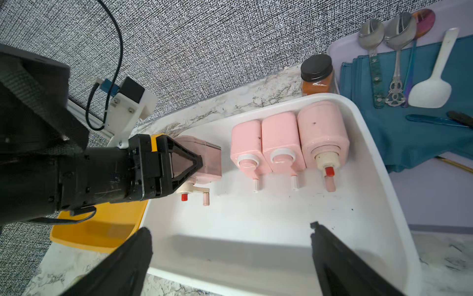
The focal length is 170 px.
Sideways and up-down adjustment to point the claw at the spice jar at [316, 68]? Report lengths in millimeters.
126 mm to the right, 71 mm up.

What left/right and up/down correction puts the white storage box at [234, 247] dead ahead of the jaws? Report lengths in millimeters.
5 mm to the right, 176 mm down.

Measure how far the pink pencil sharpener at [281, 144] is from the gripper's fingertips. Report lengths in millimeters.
Roughly 168 mm.

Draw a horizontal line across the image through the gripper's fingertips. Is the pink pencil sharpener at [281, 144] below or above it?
Above.

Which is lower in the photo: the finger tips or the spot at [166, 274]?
The spot at [166, 274].

